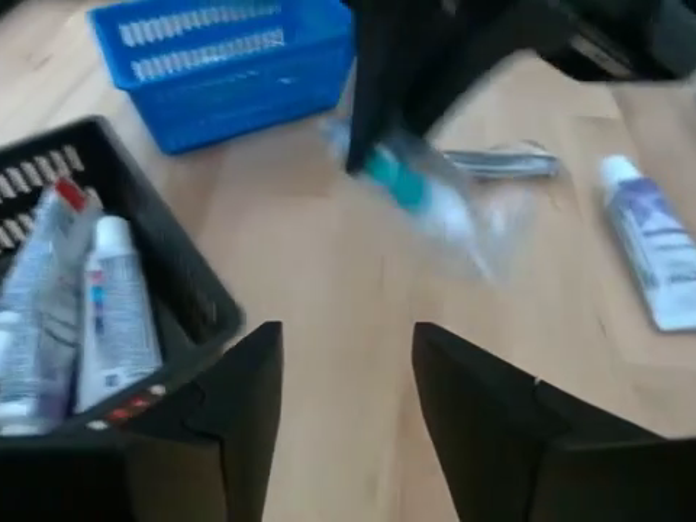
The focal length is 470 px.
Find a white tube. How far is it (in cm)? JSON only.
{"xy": [689, 302], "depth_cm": 20.7}
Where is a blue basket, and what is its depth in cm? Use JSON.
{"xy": [228, 65], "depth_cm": 26.3}
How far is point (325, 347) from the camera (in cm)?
20.7
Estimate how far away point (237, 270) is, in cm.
23.7
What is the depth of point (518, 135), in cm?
30.1
